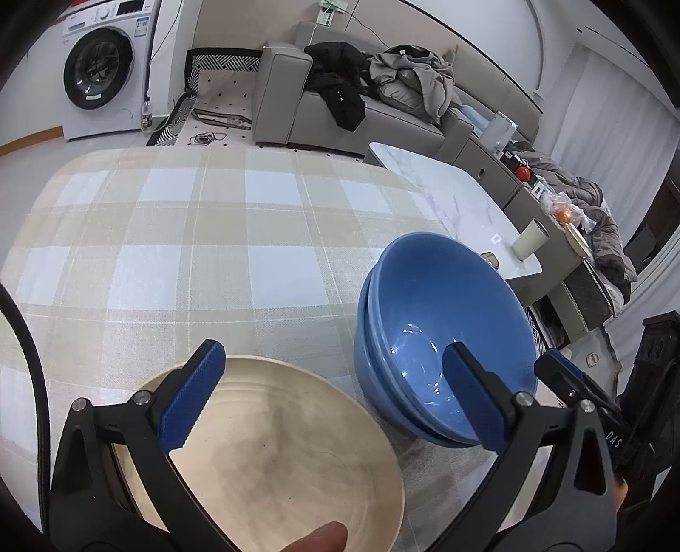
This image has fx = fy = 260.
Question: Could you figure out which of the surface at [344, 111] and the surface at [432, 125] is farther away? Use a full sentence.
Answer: Comparing the surface at [432, 125] and the surface at [344, 111], the more distant object is the surface at [432, 125].

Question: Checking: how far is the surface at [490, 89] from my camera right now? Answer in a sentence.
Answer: The camera's distance to the surface at [490, 89] comes out to 2.20 m.

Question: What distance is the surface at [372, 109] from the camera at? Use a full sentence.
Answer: The image puts the surface at [372, 109] at a depth of 1.66 m.

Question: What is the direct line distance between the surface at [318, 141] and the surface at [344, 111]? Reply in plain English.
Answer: Straight-line distance, the surface at [318, 141] to the surface at [344, 111]: 0.33 m.

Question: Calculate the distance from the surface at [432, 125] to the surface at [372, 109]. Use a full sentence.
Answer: The surface at [372, 109] lies at a distance from the surface at [432, 125] of about 0.74 m.

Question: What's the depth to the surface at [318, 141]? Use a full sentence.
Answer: From the lens, the surface at [318, 141] is about 1.82 m away.

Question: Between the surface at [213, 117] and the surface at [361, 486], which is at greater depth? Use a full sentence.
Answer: Seen from the camera, of the surface at [213, 117] and the surface at [361, 486] the further one is the surface at [213, 117].

